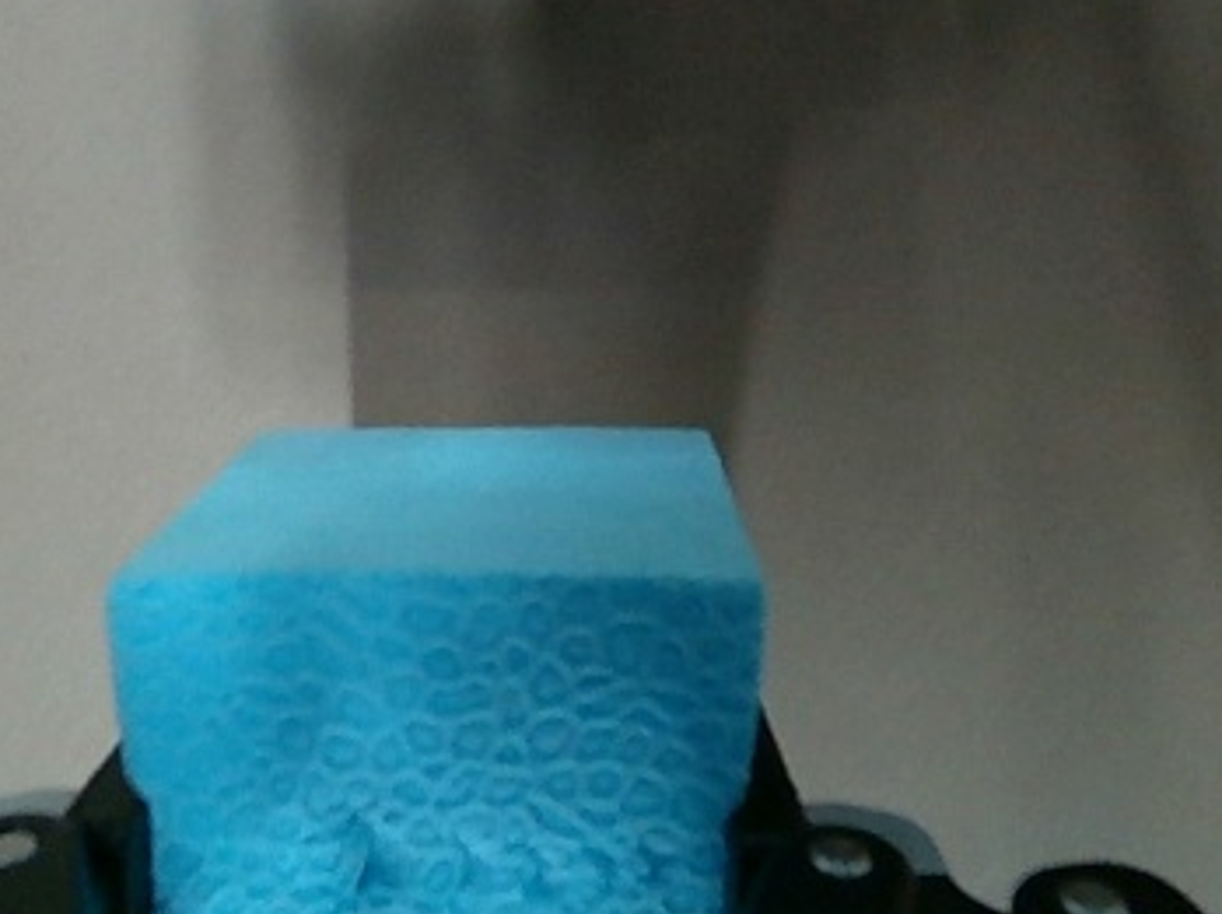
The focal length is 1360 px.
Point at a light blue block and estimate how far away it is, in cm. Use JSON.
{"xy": [439, 674], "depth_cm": 11.8}
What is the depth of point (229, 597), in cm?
11.7
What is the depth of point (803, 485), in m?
0.22
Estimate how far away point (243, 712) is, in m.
0.12
